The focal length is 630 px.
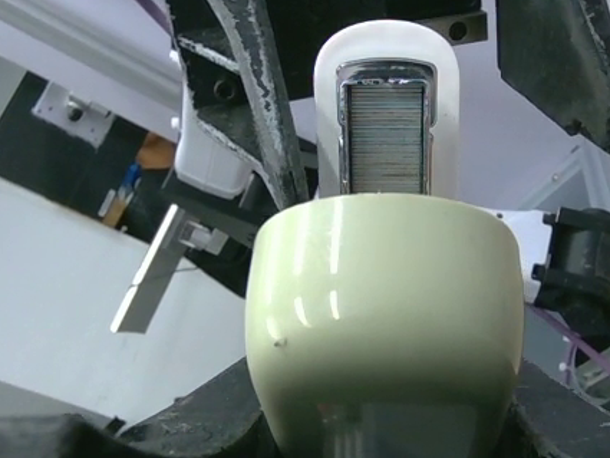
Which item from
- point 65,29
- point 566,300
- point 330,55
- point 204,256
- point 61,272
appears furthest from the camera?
point 61,272

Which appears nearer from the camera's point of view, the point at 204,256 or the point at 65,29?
the point at 65,29

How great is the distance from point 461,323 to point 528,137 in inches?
29.04

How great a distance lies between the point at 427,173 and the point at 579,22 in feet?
0.179

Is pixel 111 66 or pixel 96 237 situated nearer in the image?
pixel 111 66

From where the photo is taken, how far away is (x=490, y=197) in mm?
827

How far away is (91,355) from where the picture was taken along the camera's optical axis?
105.49 inches

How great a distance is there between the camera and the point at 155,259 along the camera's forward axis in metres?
1.263

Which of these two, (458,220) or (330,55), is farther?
(330,55)

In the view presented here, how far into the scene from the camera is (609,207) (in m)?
0.642

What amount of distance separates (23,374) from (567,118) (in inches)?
107.30

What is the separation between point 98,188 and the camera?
120.4 cm

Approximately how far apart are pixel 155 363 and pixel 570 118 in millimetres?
2757

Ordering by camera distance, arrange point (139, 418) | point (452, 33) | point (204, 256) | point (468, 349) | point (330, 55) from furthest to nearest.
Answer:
1. point (139, 418)
2. point (204, 256)
3. point (452, 33)
4. point (330, 55)
5. point (468, 349)

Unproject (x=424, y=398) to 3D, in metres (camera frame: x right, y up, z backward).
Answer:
(0.014, -0.020, -0.073)

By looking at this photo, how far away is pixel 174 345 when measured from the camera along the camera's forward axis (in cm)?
281.1

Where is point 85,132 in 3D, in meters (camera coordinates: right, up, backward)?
(-0.387, 0.172, -1.186)

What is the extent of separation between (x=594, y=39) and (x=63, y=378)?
2739 mm

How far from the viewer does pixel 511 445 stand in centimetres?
7.3

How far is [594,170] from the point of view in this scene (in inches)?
27.36

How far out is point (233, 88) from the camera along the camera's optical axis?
17.9 cm

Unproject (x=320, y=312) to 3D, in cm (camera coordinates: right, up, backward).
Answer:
(0.2, -0.9, -6.9)

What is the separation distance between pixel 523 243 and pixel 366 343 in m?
0.438
